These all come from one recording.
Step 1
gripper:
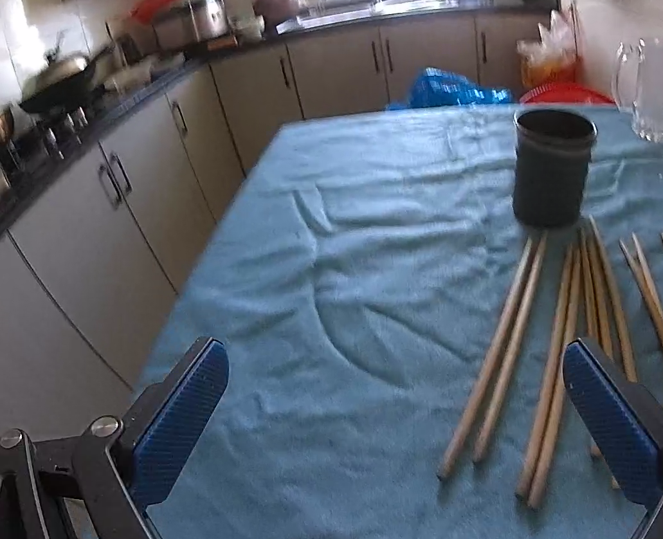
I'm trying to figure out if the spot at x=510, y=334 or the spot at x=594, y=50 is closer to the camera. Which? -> the spot at x=510, y=334
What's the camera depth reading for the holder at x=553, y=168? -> 30.5 cm
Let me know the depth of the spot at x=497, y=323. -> 29.0 cm
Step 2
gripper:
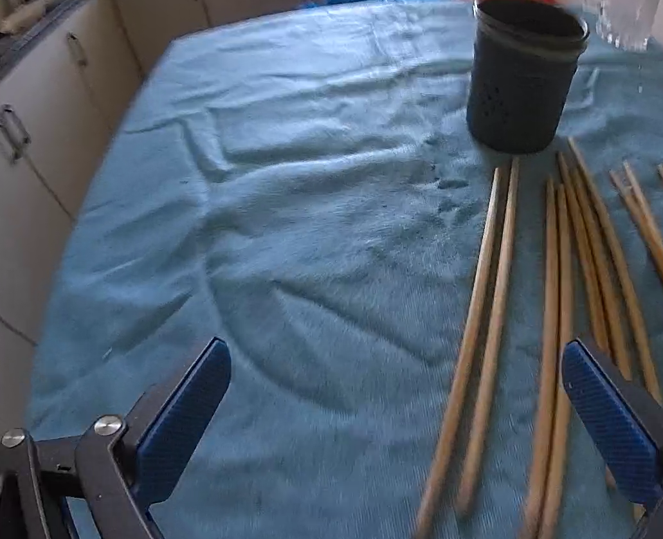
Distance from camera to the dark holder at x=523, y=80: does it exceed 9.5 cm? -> yes
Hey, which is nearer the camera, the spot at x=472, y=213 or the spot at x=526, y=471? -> the spot at x=526, y=471
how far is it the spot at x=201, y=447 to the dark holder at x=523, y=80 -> 29.1 cm
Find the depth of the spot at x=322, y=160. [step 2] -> 28.9 cm
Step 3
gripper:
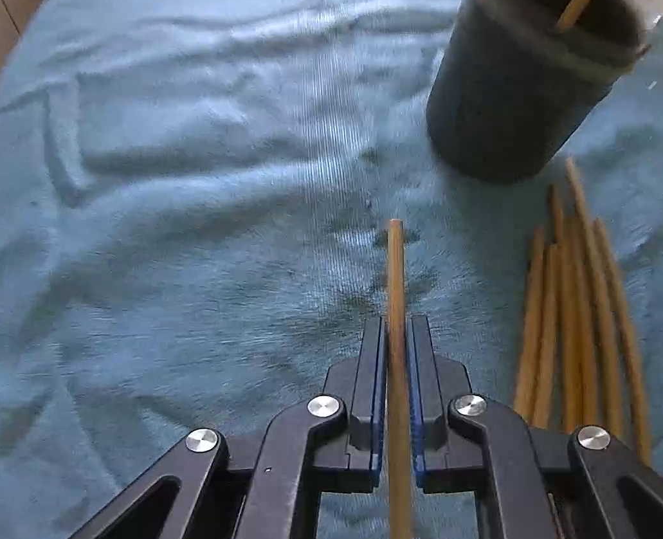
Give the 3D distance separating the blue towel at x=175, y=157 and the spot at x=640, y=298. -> 26.2 cm
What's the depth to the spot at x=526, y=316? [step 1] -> 28.2 cm
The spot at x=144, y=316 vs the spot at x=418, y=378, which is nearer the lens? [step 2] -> the spot at x=418, y=378
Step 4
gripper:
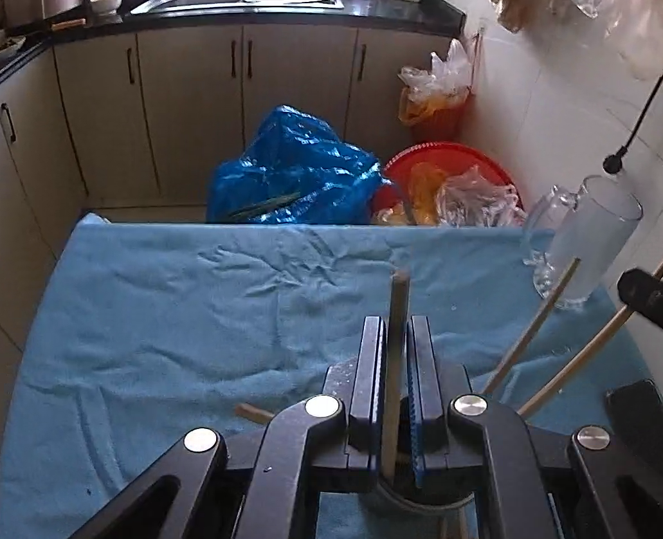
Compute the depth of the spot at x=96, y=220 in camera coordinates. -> 47.4 cm
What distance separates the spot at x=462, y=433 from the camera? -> 7.6 cm
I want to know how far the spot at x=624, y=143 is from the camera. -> 50.3 cm
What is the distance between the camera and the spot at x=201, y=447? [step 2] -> 18.8 cm
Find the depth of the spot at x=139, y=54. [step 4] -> 106.0 cm
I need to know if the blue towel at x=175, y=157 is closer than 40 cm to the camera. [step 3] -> yes
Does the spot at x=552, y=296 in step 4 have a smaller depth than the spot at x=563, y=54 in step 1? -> yes
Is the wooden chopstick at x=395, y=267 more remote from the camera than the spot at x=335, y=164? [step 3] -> no
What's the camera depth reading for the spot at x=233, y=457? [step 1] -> 25.3 cm
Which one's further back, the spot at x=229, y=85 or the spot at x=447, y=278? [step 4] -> the spot at x=229, y=85
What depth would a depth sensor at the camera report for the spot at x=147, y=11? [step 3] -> 23.7 cm
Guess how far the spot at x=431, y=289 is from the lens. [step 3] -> 17.1 cm
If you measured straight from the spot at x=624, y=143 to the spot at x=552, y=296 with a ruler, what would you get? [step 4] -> 51.8 cm
